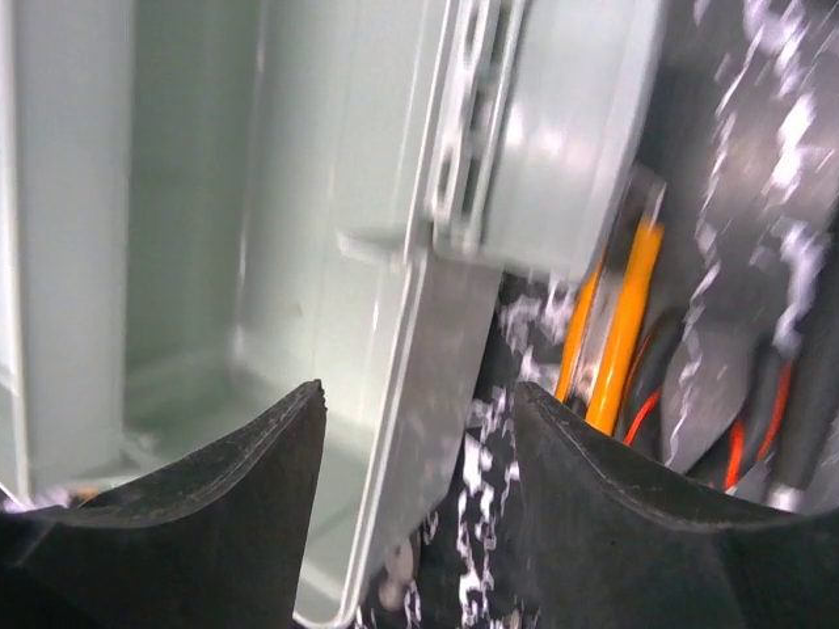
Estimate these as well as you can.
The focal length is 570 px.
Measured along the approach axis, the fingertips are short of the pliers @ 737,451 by 23 mm.
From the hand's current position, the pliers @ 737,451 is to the right.
